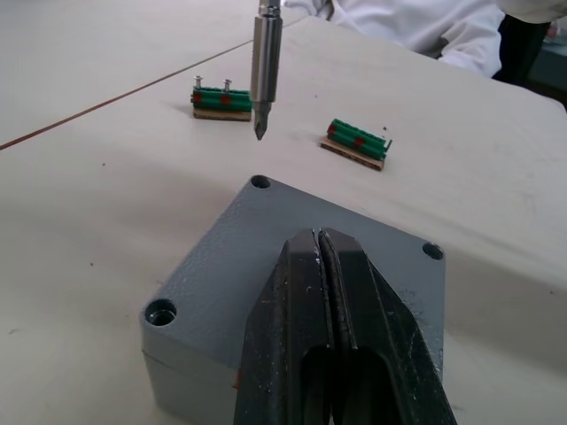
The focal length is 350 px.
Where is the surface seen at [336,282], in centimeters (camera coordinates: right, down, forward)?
(1.1, 1.4, 7.2)

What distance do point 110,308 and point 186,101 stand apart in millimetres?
188

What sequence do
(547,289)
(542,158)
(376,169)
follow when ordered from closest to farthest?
(547,289) → (376,169) → (542,158)

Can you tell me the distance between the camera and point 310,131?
28.8 cm

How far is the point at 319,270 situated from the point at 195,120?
21.5 centimetres

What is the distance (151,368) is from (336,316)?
0.06 metres

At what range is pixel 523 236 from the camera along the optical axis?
0.787 ft

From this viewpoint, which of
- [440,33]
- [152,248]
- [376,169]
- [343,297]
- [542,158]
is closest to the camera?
[343,297]

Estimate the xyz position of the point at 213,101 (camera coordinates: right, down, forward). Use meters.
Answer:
(-0.054, -0.084, 0.266)

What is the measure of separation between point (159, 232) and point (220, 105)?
0.426 ft

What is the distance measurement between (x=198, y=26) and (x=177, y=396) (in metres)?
0.42

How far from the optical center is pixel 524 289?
0.659ft

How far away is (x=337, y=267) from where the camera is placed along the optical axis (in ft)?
0.25

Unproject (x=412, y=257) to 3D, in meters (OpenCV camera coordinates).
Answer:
(0.045, 0.016, 0.123)

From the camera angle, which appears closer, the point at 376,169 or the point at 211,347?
the point at 211,347

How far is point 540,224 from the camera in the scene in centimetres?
25.6

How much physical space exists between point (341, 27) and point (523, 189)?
422 millimetres

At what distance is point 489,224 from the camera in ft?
0.80

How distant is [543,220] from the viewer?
0.855 ft

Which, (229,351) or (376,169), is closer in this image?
(229,351)

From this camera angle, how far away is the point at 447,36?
724mm

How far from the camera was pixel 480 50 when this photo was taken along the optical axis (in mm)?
691

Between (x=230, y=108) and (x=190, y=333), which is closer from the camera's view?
(x=190, y=333)
